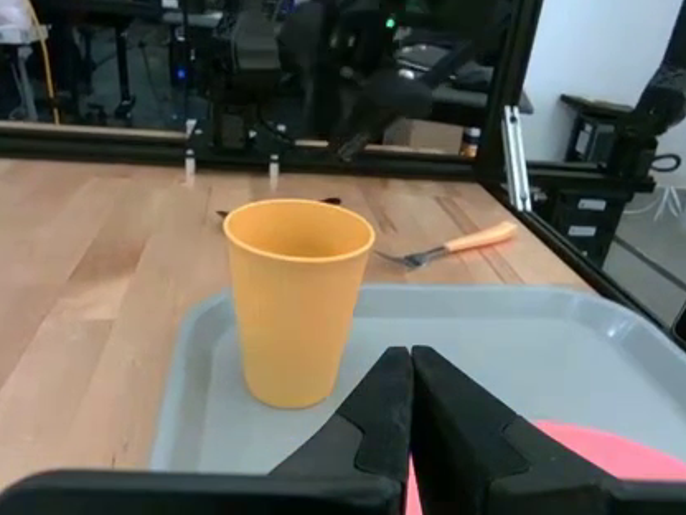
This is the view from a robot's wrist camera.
- What's the cup's width, in cm? Return JSON.
- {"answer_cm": 7.0}
- How far away from the viewer does the cup sit, in cm? Return JSON.
- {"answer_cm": 27.6}
- Let me know the length of the cup. I need it in cm. Return JSON.
- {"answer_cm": 12.3}
